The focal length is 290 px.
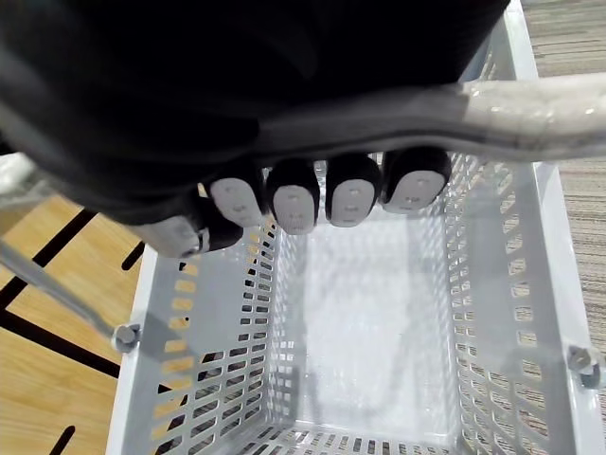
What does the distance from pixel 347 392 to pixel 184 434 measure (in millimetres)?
179

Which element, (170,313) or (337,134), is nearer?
(337,134)

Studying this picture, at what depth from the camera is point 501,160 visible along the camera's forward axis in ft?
0.257

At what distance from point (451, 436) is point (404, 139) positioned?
13.36 inches

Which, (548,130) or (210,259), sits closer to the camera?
(548,130)

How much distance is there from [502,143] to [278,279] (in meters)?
0.332

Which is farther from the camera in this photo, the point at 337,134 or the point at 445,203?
the point at 445,203

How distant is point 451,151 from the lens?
78 millimetres

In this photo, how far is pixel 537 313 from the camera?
0.136 metres

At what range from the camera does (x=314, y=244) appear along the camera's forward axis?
15.15 inches

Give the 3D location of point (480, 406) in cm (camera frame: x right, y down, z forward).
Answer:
(14.7, 13.3, 22.6)

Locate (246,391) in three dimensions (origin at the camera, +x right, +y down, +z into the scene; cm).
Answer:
(-5.3, 16.5, 30.6)

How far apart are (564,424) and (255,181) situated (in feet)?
0.520

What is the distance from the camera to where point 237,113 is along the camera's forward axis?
2.41 inches

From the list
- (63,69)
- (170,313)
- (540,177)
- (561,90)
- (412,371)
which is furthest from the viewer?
(412,371)

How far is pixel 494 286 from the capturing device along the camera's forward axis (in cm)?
19.7

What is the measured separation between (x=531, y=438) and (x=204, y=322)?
233 millimetres

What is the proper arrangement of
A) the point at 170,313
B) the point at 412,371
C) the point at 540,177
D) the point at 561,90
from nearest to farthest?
1. the point at 561,90
2. the point at 540,177
3. the point at 170,313
4. the point at 412,371

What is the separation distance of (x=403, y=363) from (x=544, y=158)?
0.296m

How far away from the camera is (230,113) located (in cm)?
6.1

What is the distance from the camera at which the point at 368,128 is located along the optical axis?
0.238 ft

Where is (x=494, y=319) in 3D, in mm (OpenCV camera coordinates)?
(140, 57, 201)

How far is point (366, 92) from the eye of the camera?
6.9 centimetres
